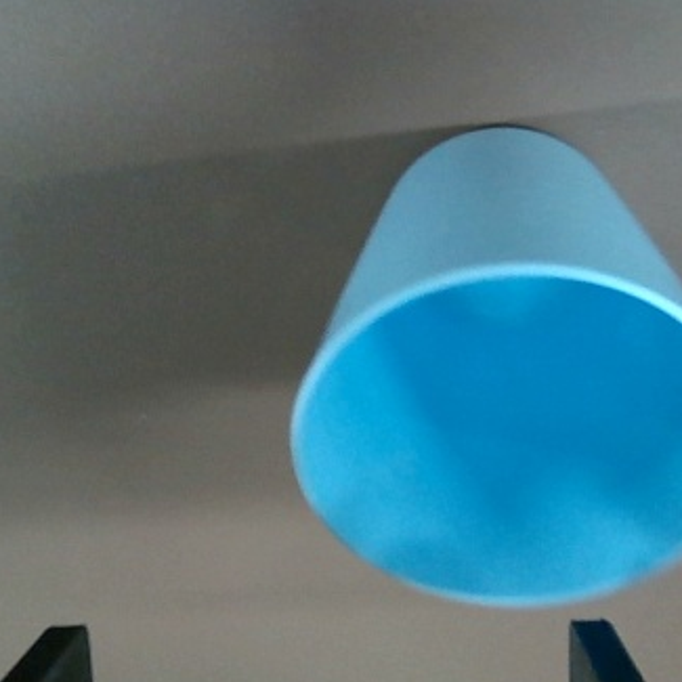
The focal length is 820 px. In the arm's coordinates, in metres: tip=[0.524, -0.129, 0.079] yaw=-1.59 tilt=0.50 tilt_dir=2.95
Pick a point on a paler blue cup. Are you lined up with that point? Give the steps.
Paler blue cup: at (529, 422)
Going straight down, the gripper lands at: (373, 380)
Offset right in the picture ≈ 0.040 m
Offset up in the picture ≈ 0.021 m, ignoring height (the point only appears below the landing spot because of the viewpoint)
Picture right, in the arm's axes = (cos(yaw), sin(yaw)) = (cos(-1.59), sin(-1.59)) = (-0.019, -1.000)
Picture up, in the arm's axes = (-sin(yaw), cos(yaw)) = (1.000, -0.019)
Move = offset right · picture right + offset up · picture up = 0.040 · (-0.019, -1.000) + 0.021 · (1.000, -0.019) = (0.020, -0.040) m
Goal = tip + move = (0.524, -0.129) + (0.020, -0.040) = (0.544, -0.169) m
Length of the move = √(0.020² + (-0.040)²) = 0.045 m
Lined up (within 0.02 m)? 0.045 ≥ 0.02, so no
